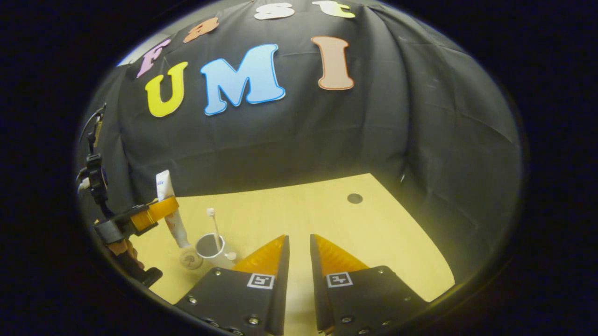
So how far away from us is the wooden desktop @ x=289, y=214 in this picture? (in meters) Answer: ~0.449 meters
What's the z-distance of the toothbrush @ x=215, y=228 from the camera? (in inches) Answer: ~10.6 inches
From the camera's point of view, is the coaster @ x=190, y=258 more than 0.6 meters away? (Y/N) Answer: N
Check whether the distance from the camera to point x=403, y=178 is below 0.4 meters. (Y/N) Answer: N
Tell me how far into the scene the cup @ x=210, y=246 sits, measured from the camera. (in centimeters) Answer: ~26.5 centimeters
